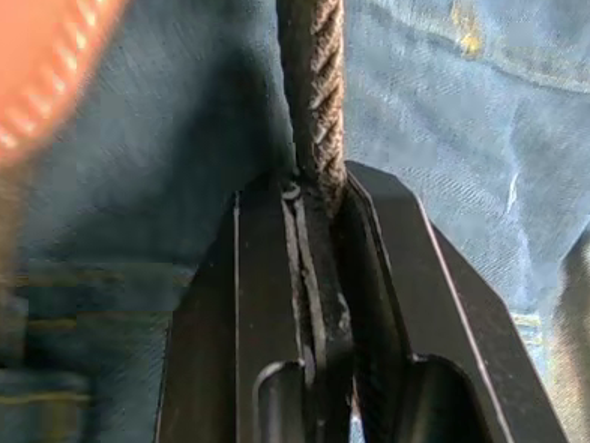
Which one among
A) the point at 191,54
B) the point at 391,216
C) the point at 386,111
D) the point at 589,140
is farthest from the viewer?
the point at 589,140

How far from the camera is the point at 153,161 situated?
0.306 ft

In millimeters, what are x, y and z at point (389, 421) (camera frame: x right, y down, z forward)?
(10, 21, 66)

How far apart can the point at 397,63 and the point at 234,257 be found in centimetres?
8.7

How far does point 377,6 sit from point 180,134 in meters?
0.066

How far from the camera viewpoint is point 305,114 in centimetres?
9.0

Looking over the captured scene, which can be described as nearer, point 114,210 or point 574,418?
point 114,210

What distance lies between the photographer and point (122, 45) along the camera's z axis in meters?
0.087

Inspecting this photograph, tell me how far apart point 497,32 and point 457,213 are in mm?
74

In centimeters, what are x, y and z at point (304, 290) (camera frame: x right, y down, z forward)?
(0.1, 0.8, 7.0)

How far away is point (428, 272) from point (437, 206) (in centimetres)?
8.0

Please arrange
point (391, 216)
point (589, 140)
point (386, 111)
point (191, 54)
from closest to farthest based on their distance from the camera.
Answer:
point (391, 216) → point (191, 54) → point (386, 111) → point (589, 140)

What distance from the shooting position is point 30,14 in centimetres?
6.2

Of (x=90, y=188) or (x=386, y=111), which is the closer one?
(x=90, y=188)

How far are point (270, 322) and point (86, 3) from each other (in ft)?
0.139

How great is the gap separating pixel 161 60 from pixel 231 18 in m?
0.018

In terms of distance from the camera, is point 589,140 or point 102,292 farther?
point 589,140

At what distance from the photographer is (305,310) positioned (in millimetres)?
68

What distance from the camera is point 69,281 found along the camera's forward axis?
3.32 inches

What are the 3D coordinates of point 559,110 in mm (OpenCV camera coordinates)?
(91, -39, 206)

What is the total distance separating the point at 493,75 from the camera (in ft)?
0.581

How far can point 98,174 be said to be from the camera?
85 mm

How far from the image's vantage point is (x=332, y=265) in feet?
0.246
